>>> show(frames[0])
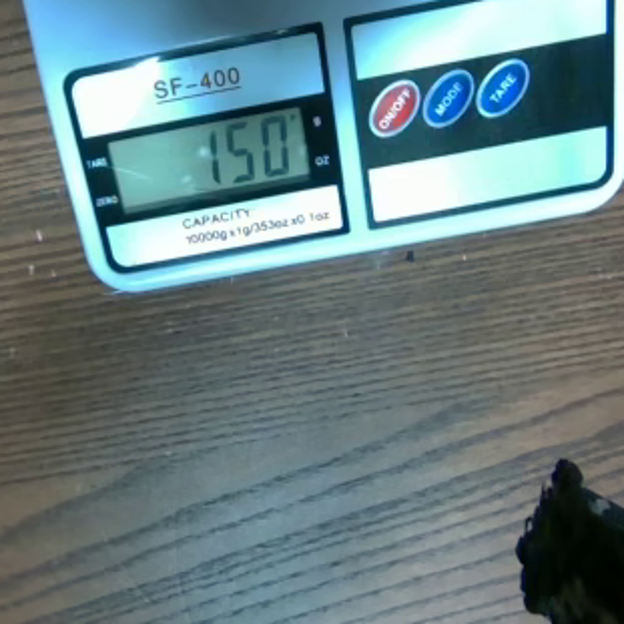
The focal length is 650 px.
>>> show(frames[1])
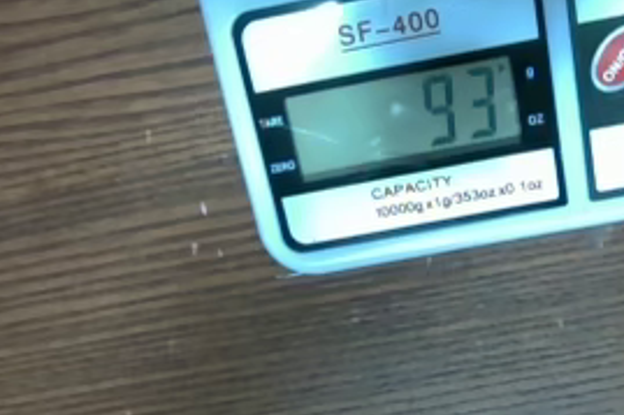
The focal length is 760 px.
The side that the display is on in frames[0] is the left.
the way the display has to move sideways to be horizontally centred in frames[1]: left.
